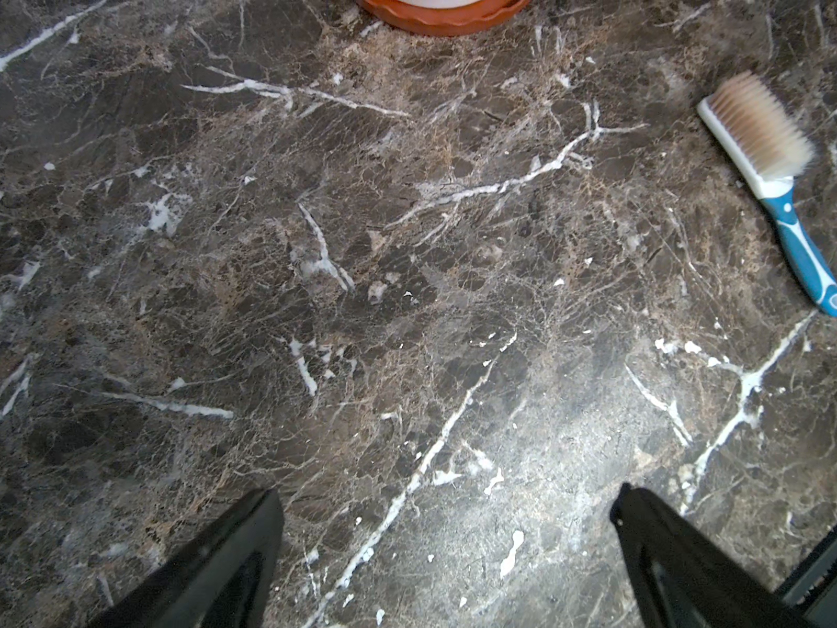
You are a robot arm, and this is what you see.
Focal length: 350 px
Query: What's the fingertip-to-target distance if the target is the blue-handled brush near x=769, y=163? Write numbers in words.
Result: thirty-three centimetres
